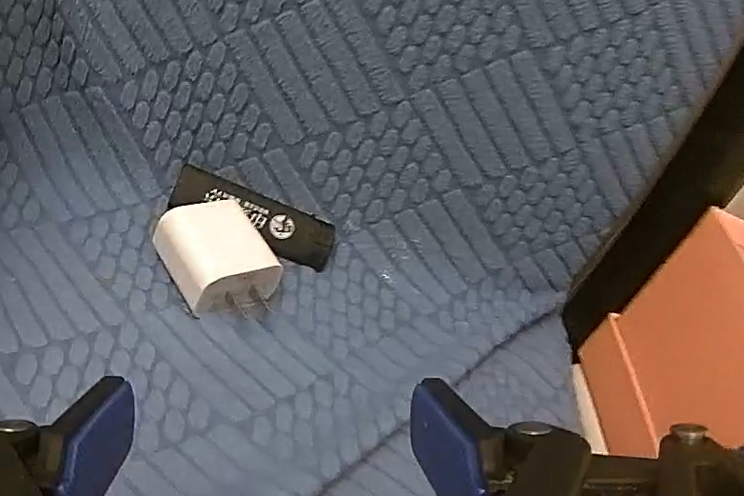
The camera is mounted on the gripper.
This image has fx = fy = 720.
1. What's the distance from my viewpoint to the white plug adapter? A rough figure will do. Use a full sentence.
The distance from the camera to the white plug adapter is 12 inches.
